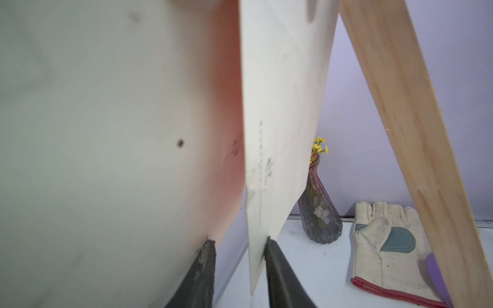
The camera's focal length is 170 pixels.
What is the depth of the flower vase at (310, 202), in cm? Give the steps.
Physical size ≈ 8.0 cm
Edge pixels: (299, 207), (329, 196)
Size in the image = √((329 - 299)² + (207 - 196)²) = 32 px
Distance from the camera = focal length · physical size / size in the image = 170 · 8.0 / 32 = 42.5 cm
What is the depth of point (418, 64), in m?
0.101
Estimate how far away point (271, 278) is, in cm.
7.9
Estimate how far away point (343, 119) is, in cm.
44.5
